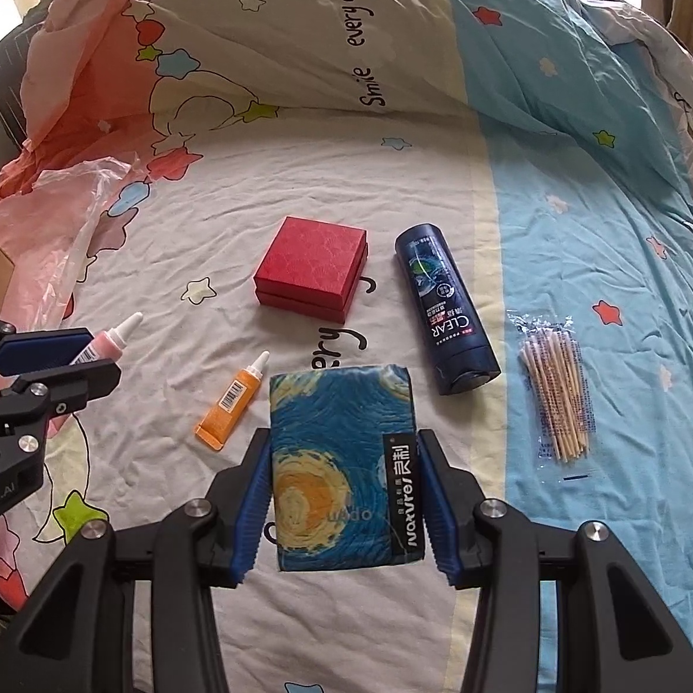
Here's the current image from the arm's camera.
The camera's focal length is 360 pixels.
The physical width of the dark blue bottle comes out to 1.5 in.
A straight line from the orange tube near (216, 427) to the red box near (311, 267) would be 5.1 in long.
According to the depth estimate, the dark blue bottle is 8.9 in from the camera.
